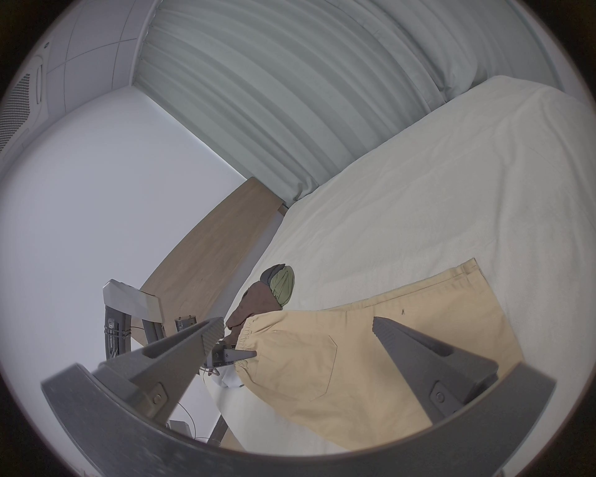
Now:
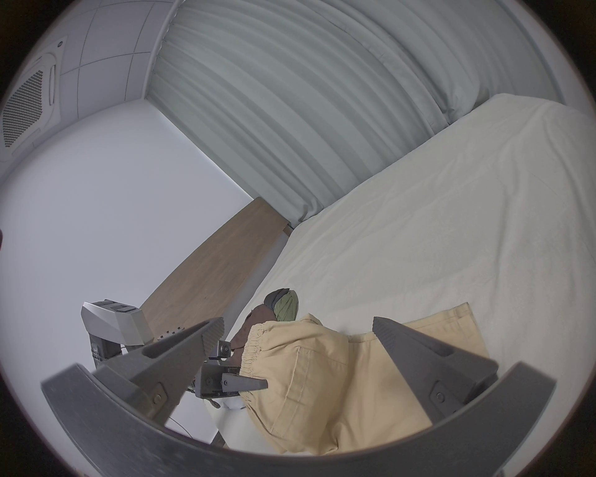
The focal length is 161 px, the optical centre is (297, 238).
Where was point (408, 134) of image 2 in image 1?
[404, 110]
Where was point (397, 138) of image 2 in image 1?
[393, 114]
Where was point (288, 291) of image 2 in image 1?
[284, 266]
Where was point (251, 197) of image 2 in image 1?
[245, 178]
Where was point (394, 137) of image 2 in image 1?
[390, 113]
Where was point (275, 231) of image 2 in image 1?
[270, 210]
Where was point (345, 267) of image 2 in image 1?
[340, 239]
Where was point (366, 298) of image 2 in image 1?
[362, 267]
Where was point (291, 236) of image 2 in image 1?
[287, 215]
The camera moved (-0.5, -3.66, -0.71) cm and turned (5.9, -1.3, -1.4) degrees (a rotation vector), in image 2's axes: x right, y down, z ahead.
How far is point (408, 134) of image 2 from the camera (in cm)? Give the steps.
In image 1: (404, 110)
Lens distortion: too large to triangulate
Depth by eye ≈ 78.4 cm
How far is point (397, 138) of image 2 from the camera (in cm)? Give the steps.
In image 1: (393, 114)
Lens distortion: too large to triangulate
Depth by eye ≈ 82.6 cm
